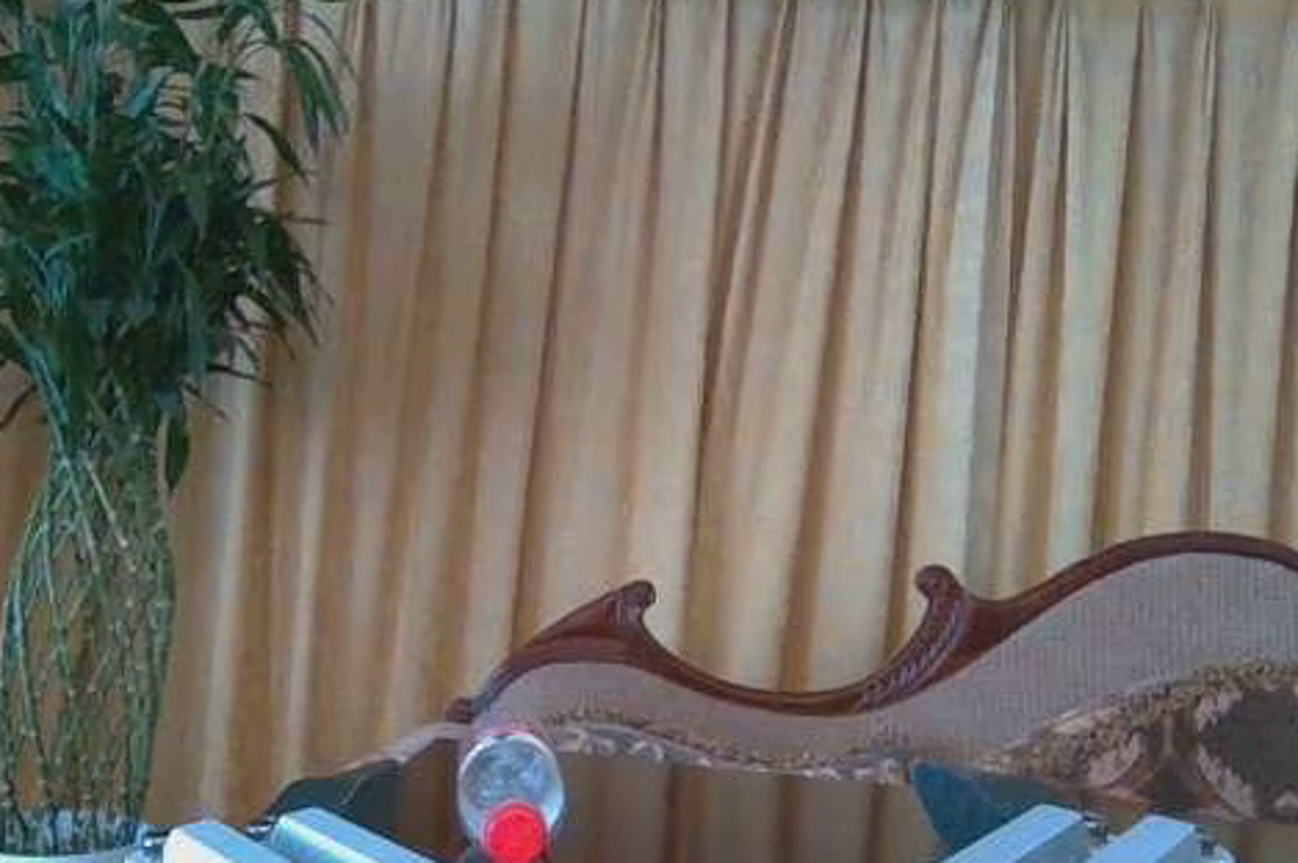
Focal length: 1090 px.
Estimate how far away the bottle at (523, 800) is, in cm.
62.1
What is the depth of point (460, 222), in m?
2.638
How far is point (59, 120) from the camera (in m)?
1.846
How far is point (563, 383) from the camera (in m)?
2.625
